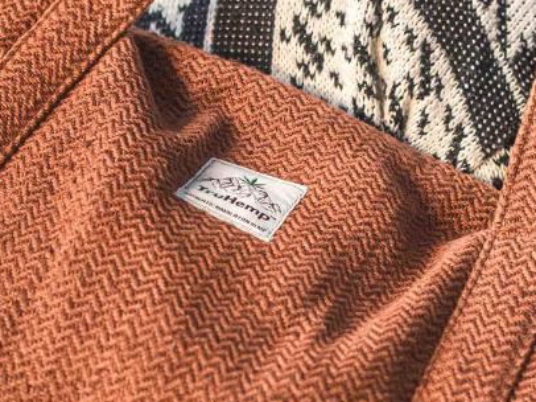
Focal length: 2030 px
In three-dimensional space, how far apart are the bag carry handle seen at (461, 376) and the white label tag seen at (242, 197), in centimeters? 11.5
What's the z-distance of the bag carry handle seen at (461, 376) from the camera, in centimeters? 74.3
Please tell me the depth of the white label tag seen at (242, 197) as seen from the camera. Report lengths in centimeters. 78.7
